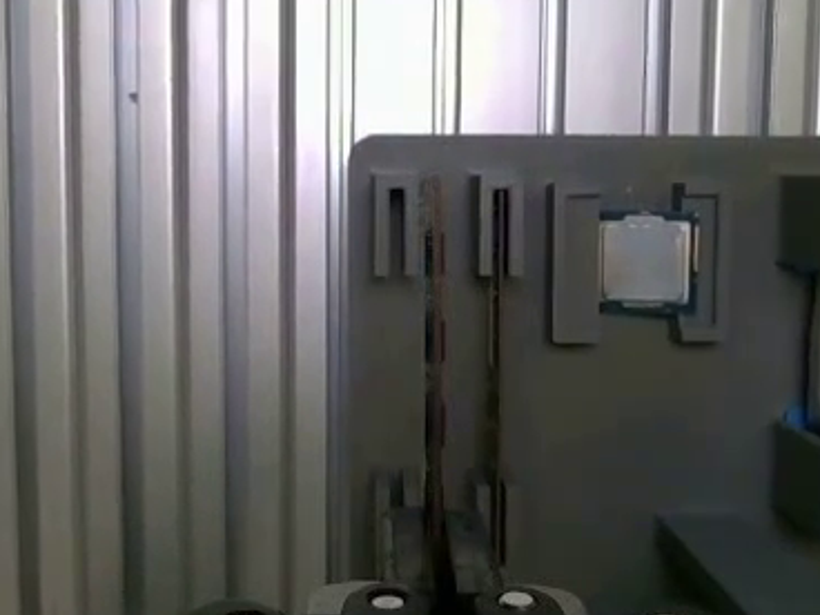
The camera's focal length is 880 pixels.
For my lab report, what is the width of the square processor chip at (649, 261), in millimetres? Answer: 32 millimetres
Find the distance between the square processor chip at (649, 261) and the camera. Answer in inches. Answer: 12.4 inches
